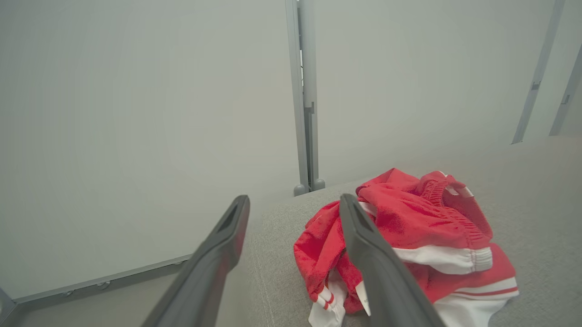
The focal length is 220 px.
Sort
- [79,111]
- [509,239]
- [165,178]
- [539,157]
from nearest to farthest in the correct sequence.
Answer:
1. [509,239]
2. [539,157]
3. [79,111]
4. [165,178]

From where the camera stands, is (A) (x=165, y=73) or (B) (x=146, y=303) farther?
(B) (x=146, y=303)

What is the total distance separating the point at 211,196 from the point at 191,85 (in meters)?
0.331

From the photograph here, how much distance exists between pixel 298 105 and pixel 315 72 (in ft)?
0.350

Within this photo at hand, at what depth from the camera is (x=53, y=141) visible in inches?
20.56

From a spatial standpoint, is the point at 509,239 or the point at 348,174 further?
the point at 348,174

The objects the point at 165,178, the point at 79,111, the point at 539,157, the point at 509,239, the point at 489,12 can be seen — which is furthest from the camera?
the point at 489,12

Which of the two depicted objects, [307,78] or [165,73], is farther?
[307,78]

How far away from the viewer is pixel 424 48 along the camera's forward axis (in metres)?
0.715

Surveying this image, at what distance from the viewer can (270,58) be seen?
1.966 ft

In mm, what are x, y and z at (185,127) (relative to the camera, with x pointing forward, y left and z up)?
(606, 286, 148)

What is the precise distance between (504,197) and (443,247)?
0.846 ft

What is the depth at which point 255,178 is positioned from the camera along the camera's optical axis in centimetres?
73.7

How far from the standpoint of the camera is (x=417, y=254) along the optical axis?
0.580 feet

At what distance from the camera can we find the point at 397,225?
0.610 feet

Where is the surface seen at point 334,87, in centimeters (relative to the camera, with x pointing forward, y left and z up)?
(68.9, -13.6, 29.4)

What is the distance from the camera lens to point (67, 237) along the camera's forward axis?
2.065 feet

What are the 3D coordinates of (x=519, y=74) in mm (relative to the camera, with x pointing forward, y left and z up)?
(889, -963, 455)

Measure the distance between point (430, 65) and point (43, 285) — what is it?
145.9cm

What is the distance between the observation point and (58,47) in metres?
0.454

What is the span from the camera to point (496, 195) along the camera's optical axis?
33.7 cm

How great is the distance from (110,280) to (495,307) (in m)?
1.013

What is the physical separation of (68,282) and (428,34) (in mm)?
1403
